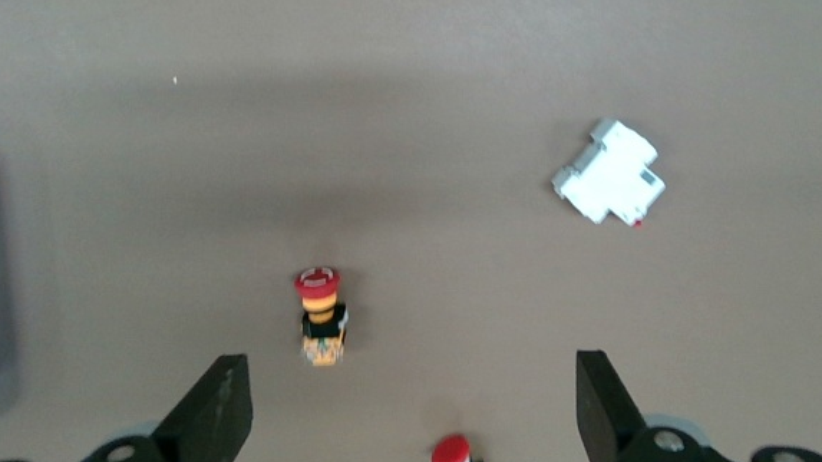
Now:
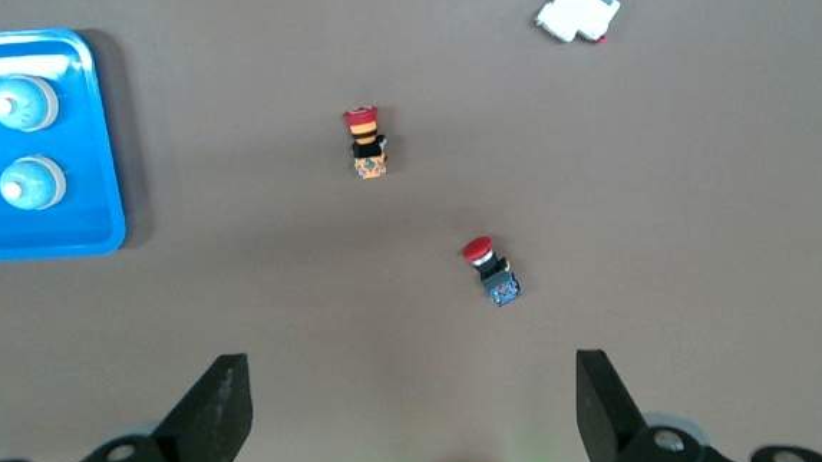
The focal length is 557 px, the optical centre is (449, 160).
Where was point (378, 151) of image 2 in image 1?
[335, 332]
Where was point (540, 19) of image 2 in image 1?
[561, 189]
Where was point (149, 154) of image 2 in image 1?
[23, 301]
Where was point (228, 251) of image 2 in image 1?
[123, 430]
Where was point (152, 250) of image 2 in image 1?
[14, 423]
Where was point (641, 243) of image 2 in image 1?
hidden
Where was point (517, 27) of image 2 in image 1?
[528, 189]
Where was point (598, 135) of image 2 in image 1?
[614, 325]
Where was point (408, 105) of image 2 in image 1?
[379, 270]
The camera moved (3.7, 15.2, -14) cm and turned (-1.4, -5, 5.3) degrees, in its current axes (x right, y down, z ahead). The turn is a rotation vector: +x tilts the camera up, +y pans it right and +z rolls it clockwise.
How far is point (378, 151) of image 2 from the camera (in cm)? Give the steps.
Same point in image 1: (335, 332)
Lens distortion: small
Without the rotation = (335, 332) rotated by (1.4, 5, -5.3) degrees = (401, 323)
Shift in y = 323 - 151 = 172 px
Pixels from centre = 323 - 160 = 163 px
Depth = (focal length * move down - pixels from centre * move ahead) / shift = (557 * 15.2 - 163 * (-14)) / 172 = (8466.4 - (-2282)) / 172 = 10748.4 / 172 = 62.5 cm
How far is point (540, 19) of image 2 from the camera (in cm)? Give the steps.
Same point in image 1: (561, 189)
Lens distortion: small
Without the rotation = (561, 189) rotated by (1.4, 5, -5.3) degrees = (614, 163)
Shift in y = 163 - 19 = 144 px
Pixels from centre = 163 - 160 = 3 px
Depth = (focal length * move down - pixels from centre * move ahead) / shift = (557 * 15.2 - 3 * (-14)) / 144 = (8466.4 - (-42)) / 144 = 8508.4 / 144 = 59.1 cm
